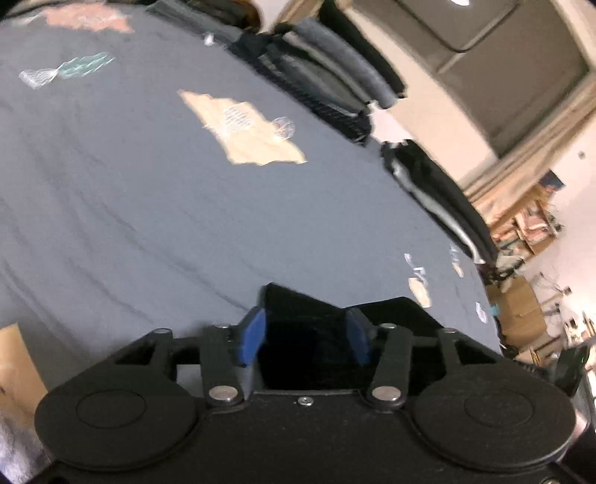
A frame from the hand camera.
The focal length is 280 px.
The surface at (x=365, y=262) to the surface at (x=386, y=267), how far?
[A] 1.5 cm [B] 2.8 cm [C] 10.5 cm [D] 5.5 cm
[D] 5.5 cm
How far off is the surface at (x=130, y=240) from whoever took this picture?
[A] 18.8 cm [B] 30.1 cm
[A] 18.8 cm
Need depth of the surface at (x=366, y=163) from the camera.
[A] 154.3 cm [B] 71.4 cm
[B] 71.4 cm
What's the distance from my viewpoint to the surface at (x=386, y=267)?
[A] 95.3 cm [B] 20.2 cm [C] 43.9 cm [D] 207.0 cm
[C] 43.9 cm
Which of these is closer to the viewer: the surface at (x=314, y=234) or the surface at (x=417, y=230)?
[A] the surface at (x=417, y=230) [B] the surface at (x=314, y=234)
[B] the surface at (x=314, y=234)
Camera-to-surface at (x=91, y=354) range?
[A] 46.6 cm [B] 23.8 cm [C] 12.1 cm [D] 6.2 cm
[C] 12.1 cm
